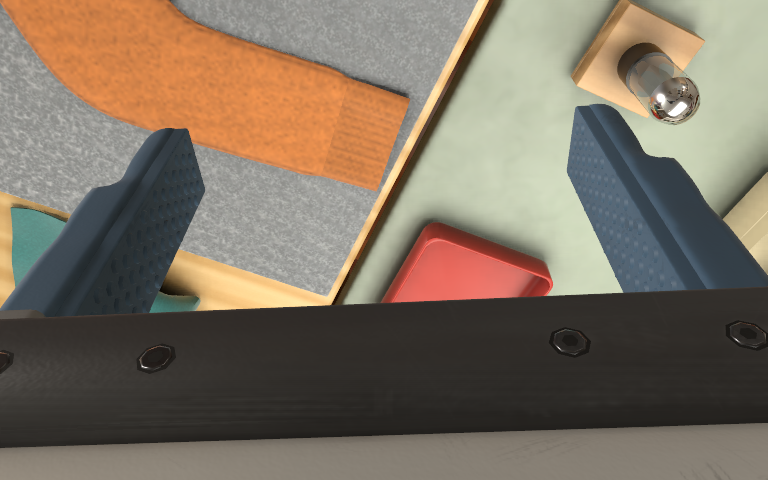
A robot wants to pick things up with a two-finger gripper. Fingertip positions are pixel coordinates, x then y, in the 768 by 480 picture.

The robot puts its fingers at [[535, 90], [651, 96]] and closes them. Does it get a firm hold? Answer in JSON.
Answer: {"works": false, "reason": "finger_hits_object"}

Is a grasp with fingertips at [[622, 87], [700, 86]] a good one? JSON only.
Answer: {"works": true}

